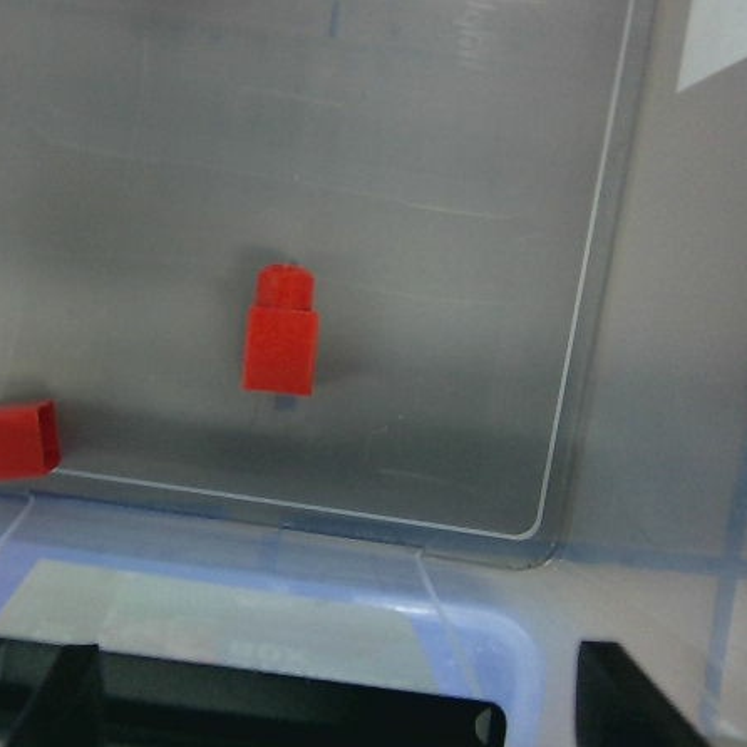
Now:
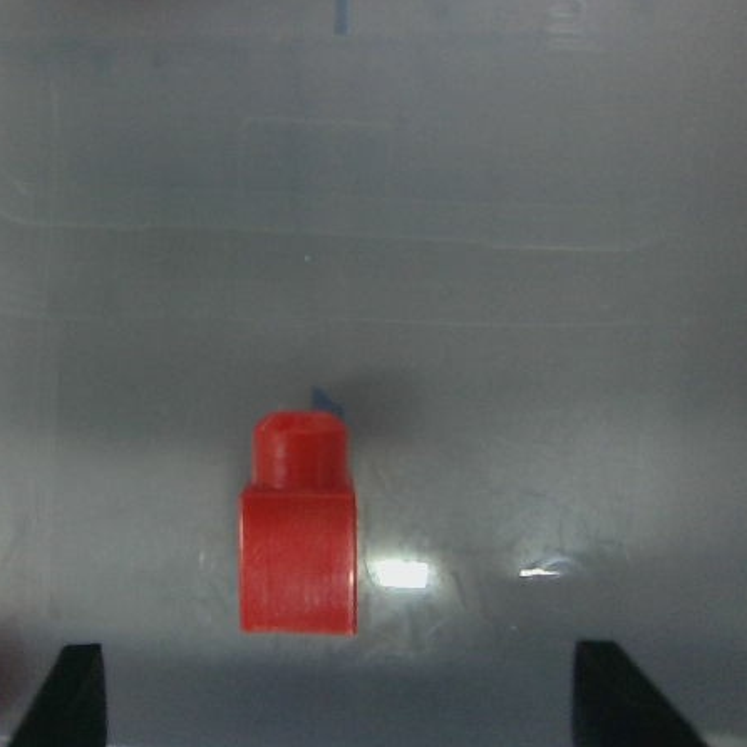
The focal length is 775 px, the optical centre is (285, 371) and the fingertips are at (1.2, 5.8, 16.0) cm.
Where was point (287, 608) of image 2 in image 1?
[273, 376]
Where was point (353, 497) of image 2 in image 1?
[317, 315]
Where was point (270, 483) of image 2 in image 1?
[268, 302]
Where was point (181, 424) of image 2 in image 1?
[206, 272]
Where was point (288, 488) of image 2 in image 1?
[279, 306]
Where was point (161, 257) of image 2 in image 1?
[203, 165]
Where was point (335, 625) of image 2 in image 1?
[301, 389]
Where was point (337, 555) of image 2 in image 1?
[306, 347]
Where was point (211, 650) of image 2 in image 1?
[209, 418]
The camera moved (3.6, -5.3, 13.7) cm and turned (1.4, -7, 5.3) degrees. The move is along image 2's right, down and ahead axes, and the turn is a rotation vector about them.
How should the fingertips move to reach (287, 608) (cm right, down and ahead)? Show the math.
Match in image 1: (273, 376)
Lens distortion: small
With the camera's turn undone = (273, 376) rotated by (-1.4, 7, -5.3) degrees = (369, 392)
Parallax in y = 392 − 608 = -216 px
Pixels from centre = 392 − 371 = 21 px
Depth = (focal length × move down − pixels from centre × move ahead) ÷ parallax = (775 × (-5.3) − 21 × 13.7) ÷ (-216) = (-4107.5 − 287.7) ÷ (-216) = -4395.2 ÷ (-216) = 20.3 cm
Right of the camera = (x − centre x) × depth ÷ focal length = (287 − 285) × 20.3 ÷ 775 = 0.1 cm
Down from the camera = (y − centre y) × depth ÷ focal length = (608 − 371) × 20.3 ÷ 775 = 6.2 cm
From the fingertips = (right, down, depth) − fingertips = (0.1, 6.2, 20.3) − (1.2, 5.8, 16.0) = (-1.1, 0.4, 4.3) cm
Is that point where the fingertips would close? no
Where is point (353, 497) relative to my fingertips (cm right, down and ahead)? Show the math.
Match in image 1: (317, 315)
Lens distortion: small
With the camera's turn undone = (317, 315) rotated by (-1.4, 7, -5.3) degrees = (408, 326)
Parallax in y = 326 − 497 = -171 px
Pixels from centre = 326 − 371 = -45 px
Depth = (focal length × move down − pixels from centre × move ahead) ÷ parallax = (775 × (-5.3) − (-45) × 13.7) ÷ (-171) = (-4107.5 − (-616.5)) ÷ (-171) = -3491 ÷ (-171) = 20.4 cm
Right of the camera = (x − centre x) × depth ÷ focal length = (353 − 285) × 20.4 ÷ 775 = 1.8 cm
Down from the camera = (y − centre y) × depth ÷ focal length = (497 − 371) × 20.4 ÷ 775 = 3.3 cm
From the fingertips = (right, down, depth) − fingertips = (1.8, 3.3, 20.4) − (1.2, 5.8, 16.0) = (0.6, -2.5, 4.4) cm
Is that point where the fingertips would close? no
